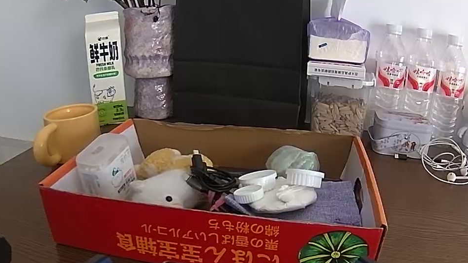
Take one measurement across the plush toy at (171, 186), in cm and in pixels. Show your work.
Actual size ≈ 6.8 cm
Edge pixels: (131, 182), (195, 189)
Size in the image = √((195 - 131)² + (189 - 182)²) = 64 px
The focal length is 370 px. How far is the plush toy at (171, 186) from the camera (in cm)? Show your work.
Distance = focal length · actual size / size in the image = 370 · 6.8 / 64 = 39.3 cm
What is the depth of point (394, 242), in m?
0.37
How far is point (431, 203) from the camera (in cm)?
44.9
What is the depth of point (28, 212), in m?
0.42
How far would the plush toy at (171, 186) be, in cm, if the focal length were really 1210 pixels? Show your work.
Distance = focal length · actual size / size in the image = 1210 · 6.8 / 64 = 128.6 cm
